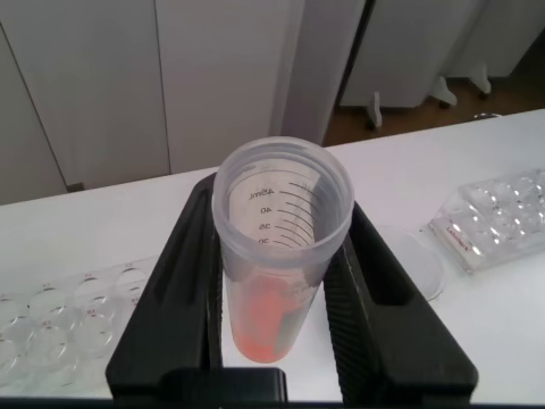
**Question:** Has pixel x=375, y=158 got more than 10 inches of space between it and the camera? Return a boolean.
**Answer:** True

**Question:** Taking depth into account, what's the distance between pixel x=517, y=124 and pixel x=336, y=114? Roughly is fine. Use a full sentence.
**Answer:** Pixel x=517, y=124 and pixel x=336, y=114 are 47 inches apart.

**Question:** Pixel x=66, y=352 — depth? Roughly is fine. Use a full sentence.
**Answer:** The camera sees pixel x=66, y=352 at a depth of 11 inches.

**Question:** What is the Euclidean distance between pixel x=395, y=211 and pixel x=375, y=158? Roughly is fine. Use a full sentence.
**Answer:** The estimated distance from pixel x=375, y=158 to pixel x=395, y=211 is 4 inches.

